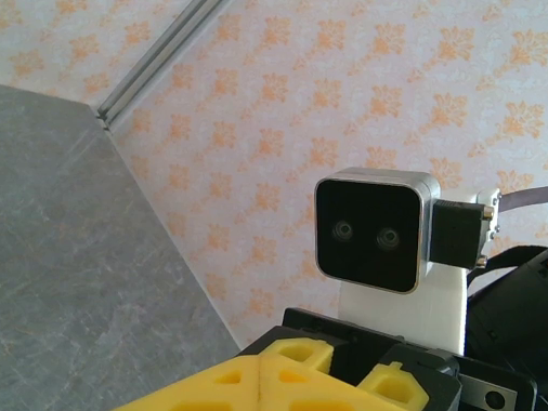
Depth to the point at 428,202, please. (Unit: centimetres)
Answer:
It's roughly 14.8 cm from the lens.
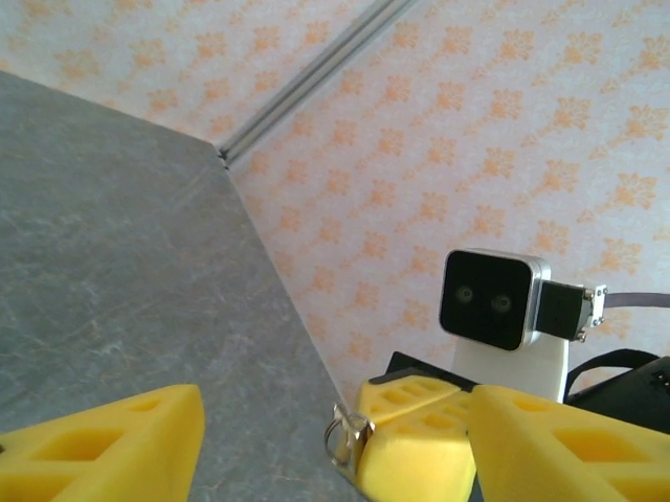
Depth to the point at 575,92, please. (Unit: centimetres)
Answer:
It's roughly 61.1 cm from the lens.
